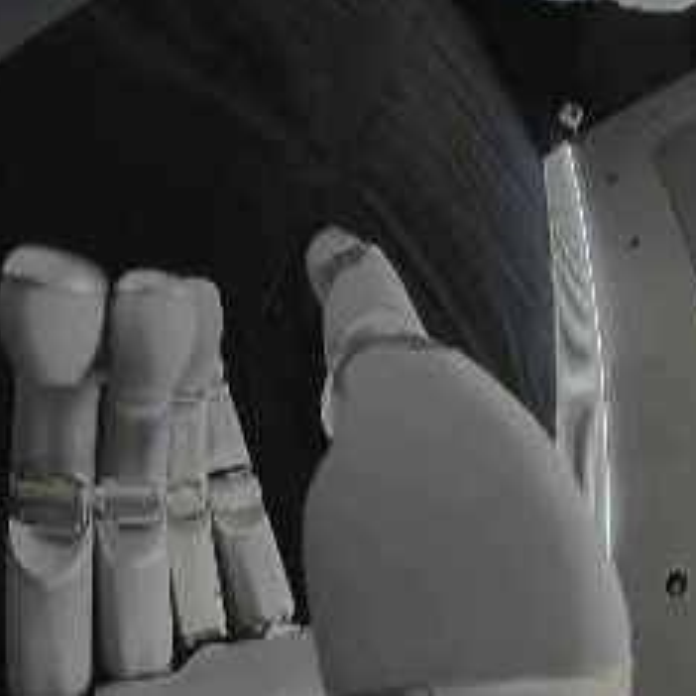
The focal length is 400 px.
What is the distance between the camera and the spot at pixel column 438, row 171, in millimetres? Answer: 1372 millimetres.
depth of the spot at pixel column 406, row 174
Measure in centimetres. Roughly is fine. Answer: 120 centimetres.
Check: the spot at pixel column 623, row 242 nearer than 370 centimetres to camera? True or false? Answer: True.
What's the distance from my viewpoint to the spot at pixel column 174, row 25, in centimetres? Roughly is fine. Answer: 72 centimetres.
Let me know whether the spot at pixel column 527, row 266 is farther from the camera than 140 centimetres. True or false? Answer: True.
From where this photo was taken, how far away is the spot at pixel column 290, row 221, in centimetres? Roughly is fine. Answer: 83 centimetres.
